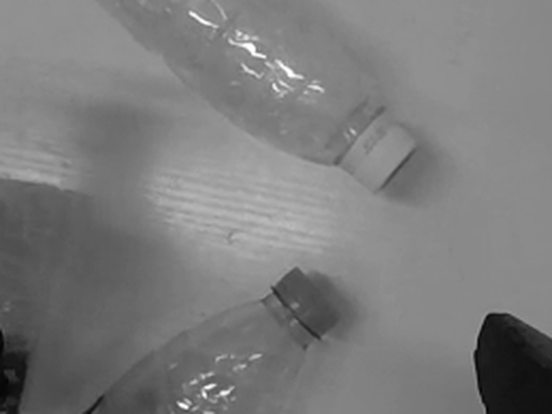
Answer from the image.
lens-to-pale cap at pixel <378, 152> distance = 35 centimeters
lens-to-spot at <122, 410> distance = 35 centimeters
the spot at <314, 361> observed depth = 39 centimeters
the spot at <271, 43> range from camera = 38 centimeters
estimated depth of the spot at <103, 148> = 42 centimeters
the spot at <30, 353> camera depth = 42 centimeters
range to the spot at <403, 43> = 40 centimeters
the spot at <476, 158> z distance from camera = 39 centimeters
